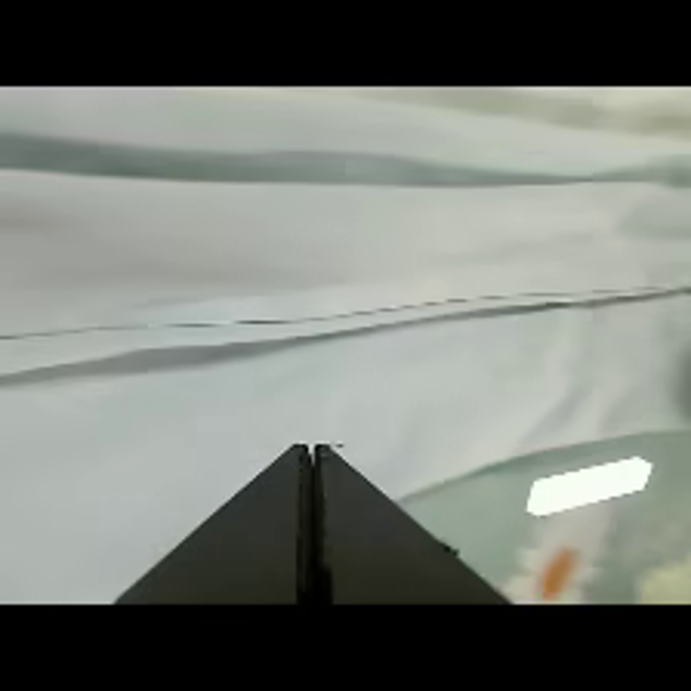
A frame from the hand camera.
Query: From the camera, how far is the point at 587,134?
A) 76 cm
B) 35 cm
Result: B
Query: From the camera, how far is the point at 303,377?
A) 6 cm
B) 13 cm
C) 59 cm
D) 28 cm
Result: D
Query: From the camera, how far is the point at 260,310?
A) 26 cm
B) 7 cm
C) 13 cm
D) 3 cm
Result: A
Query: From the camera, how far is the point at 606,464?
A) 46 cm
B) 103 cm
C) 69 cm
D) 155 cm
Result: A
